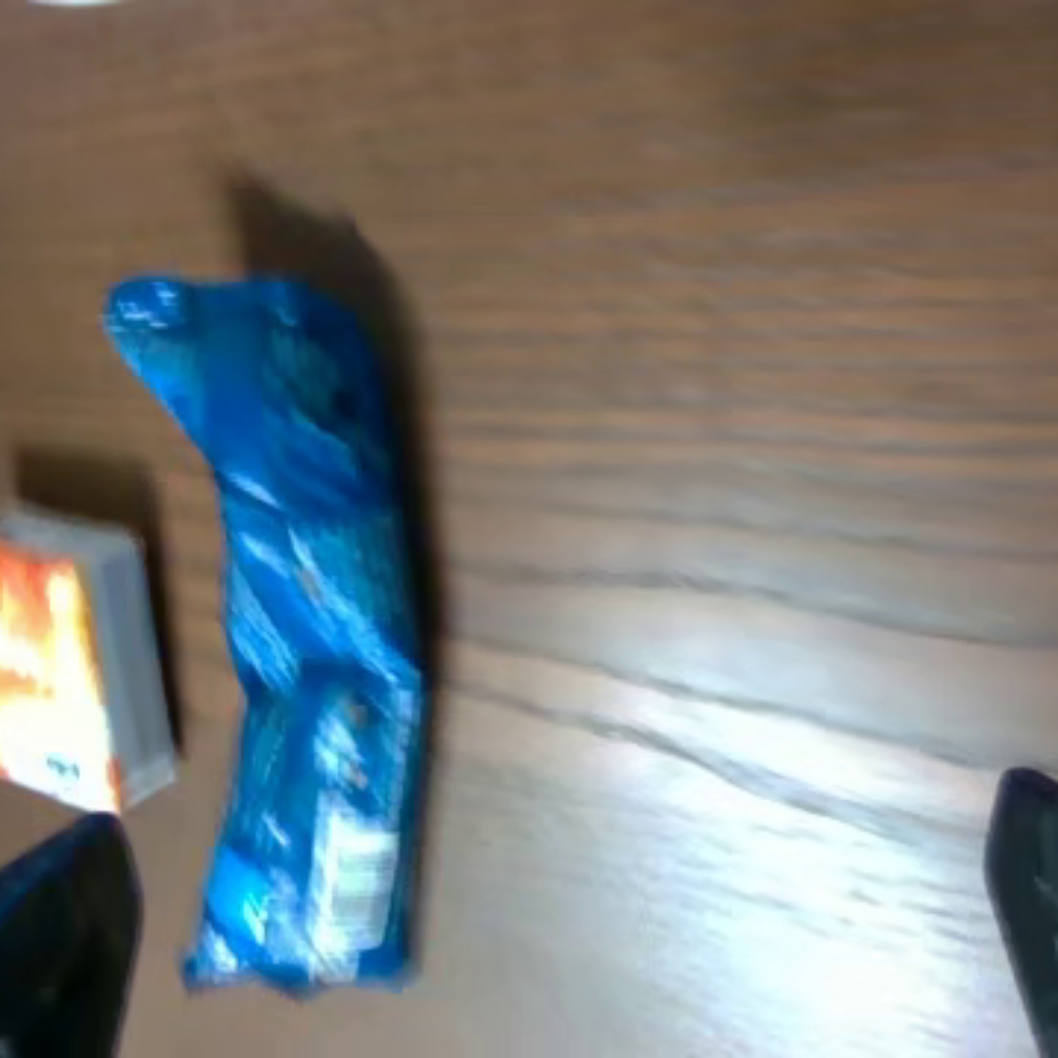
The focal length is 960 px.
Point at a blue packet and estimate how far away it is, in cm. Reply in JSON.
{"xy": [245, 351], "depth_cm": 19.1}
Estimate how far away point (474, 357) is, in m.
0.205
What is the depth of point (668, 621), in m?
0.204
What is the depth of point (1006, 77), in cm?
15.4
